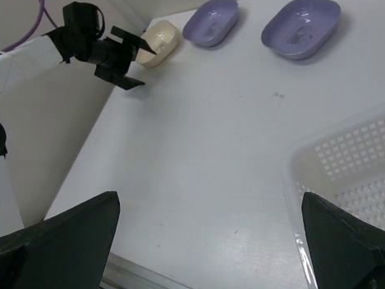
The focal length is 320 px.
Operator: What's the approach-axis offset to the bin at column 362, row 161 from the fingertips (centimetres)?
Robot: About 20.3cm, forward only.
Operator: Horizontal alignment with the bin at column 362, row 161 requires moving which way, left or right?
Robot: It's right for the bin at column 362, row 161.
